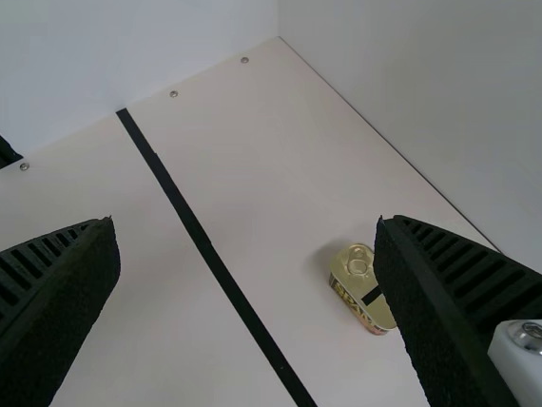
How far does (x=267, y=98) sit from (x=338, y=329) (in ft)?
1.238

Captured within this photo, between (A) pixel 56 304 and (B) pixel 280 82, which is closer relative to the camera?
(A) pixel 56 304

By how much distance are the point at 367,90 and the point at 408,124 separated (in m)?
0.083

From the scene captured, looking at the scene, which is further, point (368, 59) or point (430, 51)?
point (368, 59)

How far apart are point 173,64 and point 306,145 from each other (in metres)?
0.260

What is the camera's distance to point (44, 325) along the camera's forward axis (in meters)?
0.076

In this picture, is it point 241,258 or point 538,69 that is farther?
point 241,258

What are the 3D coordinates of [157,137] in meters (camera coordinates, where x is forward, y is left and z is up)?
(0.585, 0.178, 0.103)

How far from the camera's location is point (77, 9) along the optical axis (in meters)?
0.471

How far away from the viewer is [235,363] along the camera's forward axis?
1.391ft

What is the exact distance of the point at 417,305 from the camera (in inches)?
3.28

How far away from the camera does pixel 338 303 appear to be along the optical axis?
0.452 m

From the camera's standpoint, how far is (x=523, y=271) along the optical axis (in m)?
0.079

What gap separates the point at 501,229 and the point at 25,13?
2.092 feet

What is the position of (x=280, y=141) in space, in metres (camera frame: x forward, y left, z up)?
(0.573, -0.014, 0.095)

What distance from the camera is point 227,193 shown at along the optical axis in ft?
1.744

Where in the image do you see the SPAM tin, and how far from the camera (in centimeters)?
(361, 283), 41.6 centimeters

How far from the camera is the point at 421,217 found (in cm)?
50.3
